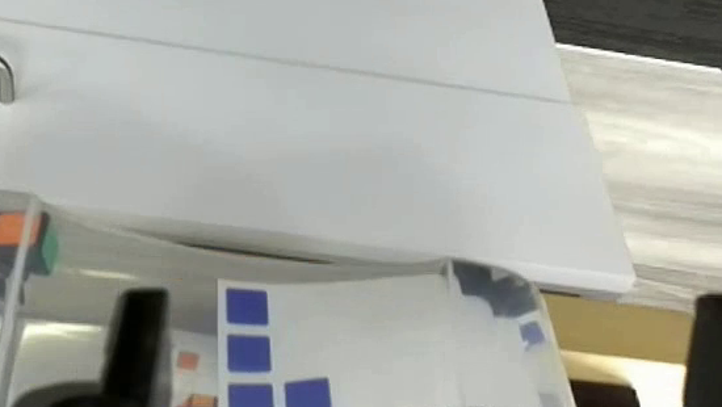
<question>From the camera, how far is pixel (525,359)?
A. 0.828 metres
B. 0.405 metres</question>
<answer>B</answer>
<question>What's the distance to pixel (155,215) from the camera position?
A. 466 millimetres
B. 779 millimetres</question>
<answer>A</answer>
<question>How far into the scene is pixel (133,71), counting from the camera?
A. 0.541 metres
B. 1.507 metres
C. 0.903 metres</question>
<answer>A</answer>
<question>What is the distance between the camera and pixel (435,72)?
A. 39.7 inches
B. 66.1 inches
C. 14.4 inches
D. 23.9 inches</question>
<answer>D</answer>
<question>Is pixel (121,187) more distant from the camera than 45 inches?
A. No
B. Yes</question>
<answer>A</answer>
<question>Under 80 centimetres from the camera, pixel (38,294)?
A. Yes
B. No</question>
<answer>A</answer>
